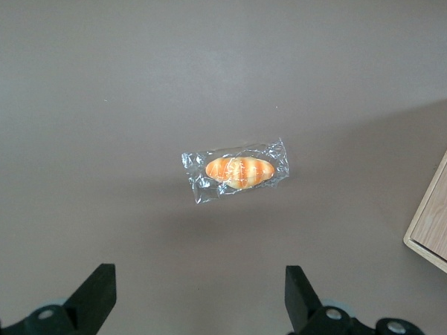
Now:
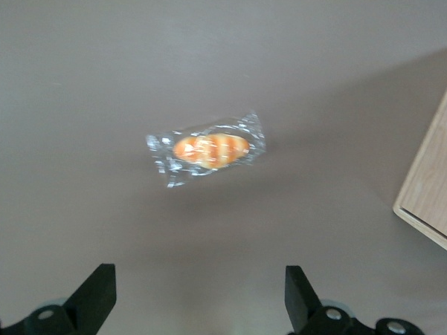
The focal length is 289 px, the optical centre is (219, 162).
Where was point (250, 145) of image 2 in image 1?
[275, 169]
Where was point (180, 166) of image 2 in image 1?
[209, 184]
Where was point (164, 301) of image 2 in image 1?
[179, 314]
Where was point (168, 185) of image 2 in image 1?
[197, 201]
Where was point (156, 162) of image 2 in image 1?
[187, 178]
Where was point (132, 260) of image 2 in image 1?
[153, 270]
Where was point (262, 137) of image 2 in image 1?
[287, 162]
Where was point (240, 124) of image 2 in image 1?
[268, 149]
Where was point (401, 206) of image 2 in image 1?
[411, 238]
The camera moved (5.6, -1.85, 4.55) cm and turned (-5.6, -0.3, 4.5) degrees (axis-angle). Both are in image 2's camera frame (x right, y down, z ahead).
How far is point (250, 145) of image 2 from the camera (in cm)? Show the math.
In image 1: (275, 169)
Lens distortion: small
Corrected for the turn = (275, 169) rotated by (5.6, 0.3, -4.5) degrees = (276, 136)
Disparity in x = 276 - 250 = 26 px
Pixels from centre = 276 - 219 = 57 px
Depth = (focal length * move right - pixels from centre * move ahead) / disparity = (289 * 5.6 - 57 * 4.55) / 26 = (1618.4 - 259.35) / 26 = 1359.05 / 26 = 52.3 cm
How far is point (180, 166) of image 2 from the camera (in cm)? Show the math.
In image 1: (209, 184)
Lens distortion: small
Corrected for the turn = (209, 184) rotated by (5.6, 0.3, -4.5) degrees = (211, 156)
Disparity in x = 211 - 180 = 31 px
Pixels from centre = 211 - 219 = -8 px
Depth = (focal length * move right - pixels from centre * move ahead) / disparity = (289 * 5.6 - (-8) * 4.55) / 31 = (1618.4 - (-36.4)) / 31 = 1654.8 / 31 = 53.4 cm
